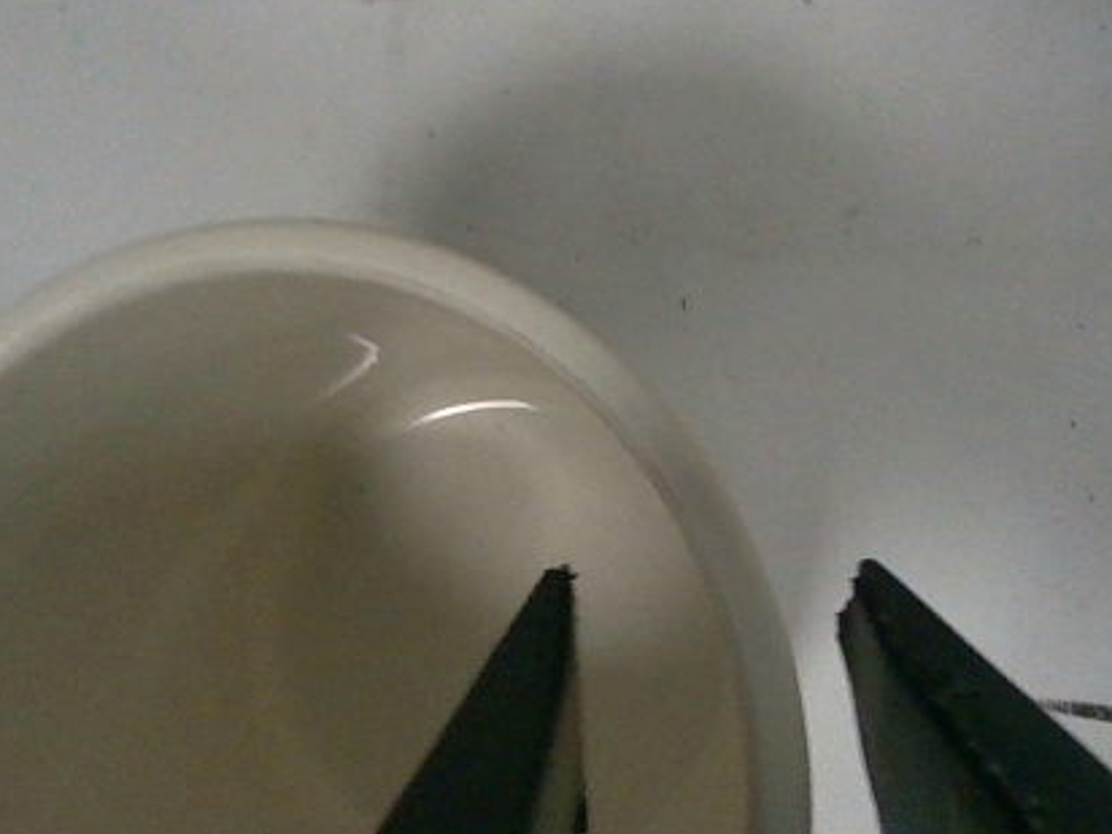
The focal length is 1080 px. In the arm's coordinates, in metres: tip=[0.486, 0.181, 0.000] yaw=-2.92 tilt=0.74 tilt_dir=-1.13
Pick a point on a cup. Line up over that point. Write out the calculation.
Cup: pixel (198, 576)
Where the gripper would land: (710, 573)
Gap right in the image ~ -0.068 m
Gap up in the image ~ -0.001 m
Image right, in the arm's axes = (cos(yaw), sin(yaw)) = (cos(-2.92), sin(-2.92)) = (-0.976, -0.220)
Image up, in the arm's axes = (-sin(yaw), cos(yaw)) = (0.220, -0.976)
Move = gap right * image right + gap up * image up = -0.068 * (-0.976, -0.220) + (-0.001) * (0.220, -0.976) = (0.066, 0.016) m
Target = tip + move = (0.486, 0.181) + (0.066, 0.016) = (0.552, 0.197) m
Length of the move = sqrt(0.066**2 + 0.016**2) = 0.068 m
Lined up before moving (within 0.02 m)? 0.068 >= 0.02, so no
